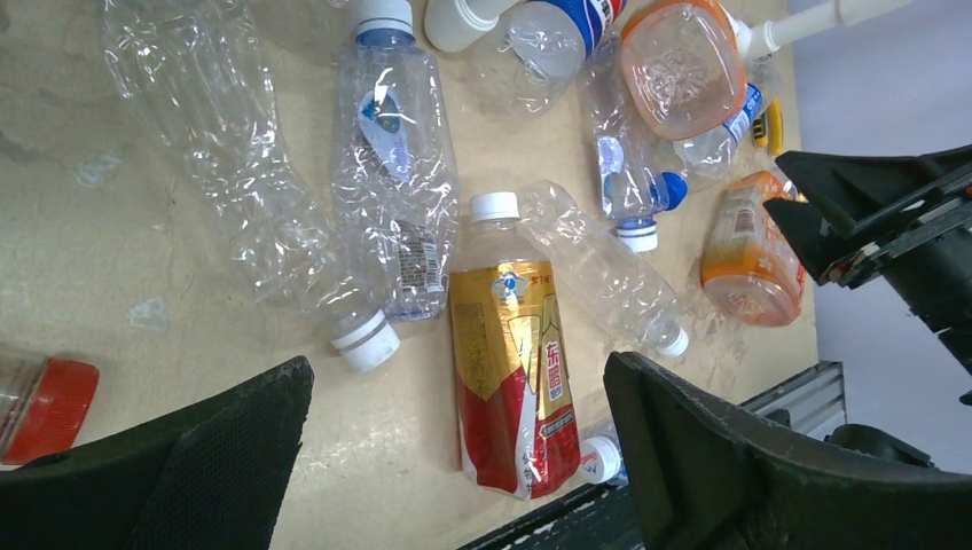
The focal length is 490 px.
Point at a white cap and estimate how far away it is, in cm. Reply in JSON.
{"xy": [491, 205], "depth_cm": 30.1}
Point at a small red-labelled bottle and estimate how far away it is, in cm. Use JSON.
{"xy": [48, 384], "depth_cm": 18.3}
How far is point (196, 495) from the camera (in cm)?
8.5
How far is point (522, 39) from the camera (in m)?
0.313
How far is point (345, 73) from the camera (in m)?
0.270
